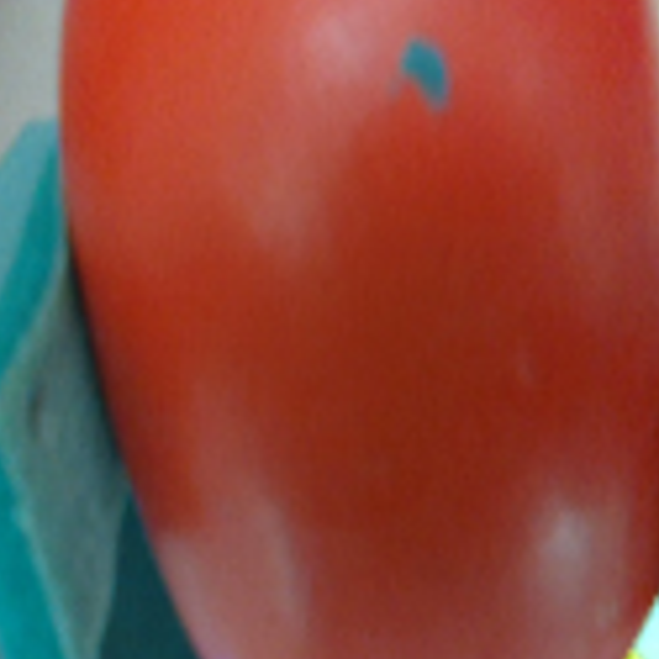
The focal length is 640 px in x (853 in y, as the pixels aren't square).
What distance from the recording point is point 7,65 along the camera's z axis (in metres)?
0.212

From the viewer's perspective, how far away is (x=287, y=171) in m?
0.044

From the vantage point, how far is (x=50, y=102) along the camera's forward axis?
22.5cm

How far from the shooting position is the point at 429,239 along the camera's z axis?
0.144 feet

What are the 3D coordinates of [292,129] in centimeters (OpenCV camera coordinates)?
(-0.2, -1.0, 4.3)

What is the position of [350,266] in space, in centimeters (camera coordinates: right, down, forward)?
(0.1, -0.3, 4.4)

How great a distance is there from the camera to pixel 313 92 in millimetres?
43

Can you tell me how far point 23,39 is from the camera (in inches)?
8.31

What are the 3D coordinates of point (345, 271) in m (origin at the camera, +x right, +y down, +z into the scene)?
(0.001, -0.003, 0.044)

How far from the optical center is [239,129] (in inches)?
1.73

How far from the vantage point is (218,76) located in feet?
0.145

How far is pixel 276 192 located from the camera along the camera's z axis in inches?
1.73
